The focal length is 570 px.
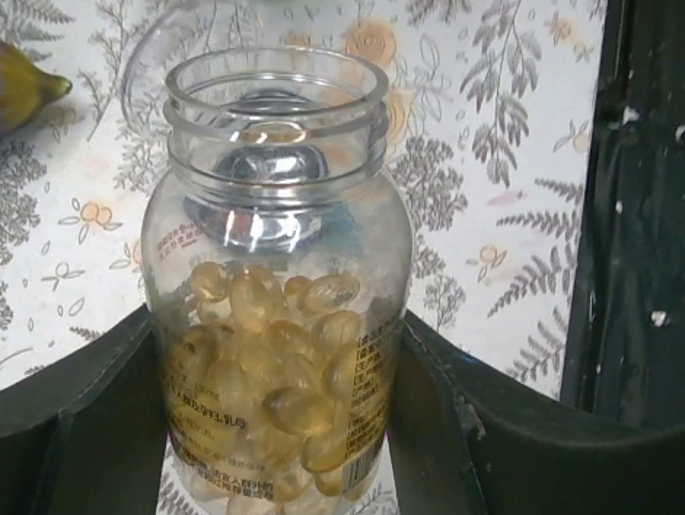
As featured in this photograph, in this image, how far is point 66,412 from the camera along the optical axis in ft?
0.241

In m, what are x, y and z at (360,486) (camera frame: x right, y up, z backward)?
(0.004, -0.049, -0.124)

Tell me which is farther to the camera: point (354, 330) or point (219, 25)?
point (219, 25)

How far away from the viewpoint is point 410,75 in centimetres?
29.3

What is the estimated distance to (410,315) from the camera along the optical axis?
129mm

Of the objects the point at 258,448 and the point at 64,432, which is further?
the point at 258,448

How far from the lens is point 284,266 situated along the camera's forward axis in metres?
0.091

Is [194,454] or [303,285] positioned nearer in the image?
[303,285]

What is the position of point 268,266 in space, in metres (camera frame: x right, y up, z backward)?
(-0.012, -0.001, -0.091)

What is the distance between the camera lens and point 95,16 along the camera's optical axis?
306 millimetres

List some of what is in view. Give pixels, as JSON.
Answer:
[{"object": "clear bottle", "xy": [274, 237]}]

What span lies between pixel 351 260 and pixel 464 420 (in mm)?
29

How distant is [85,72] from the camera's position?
29.6 centimetres

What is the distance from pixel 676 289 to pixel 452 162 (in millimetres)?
113

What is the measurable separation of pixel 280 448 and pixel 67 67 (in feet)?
0.900

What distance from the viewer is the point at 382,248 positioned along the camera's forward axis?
96 mm

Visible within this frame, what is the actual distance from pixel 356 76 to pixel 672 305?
22.3 cm

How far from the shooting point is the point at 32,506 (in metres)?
0.062
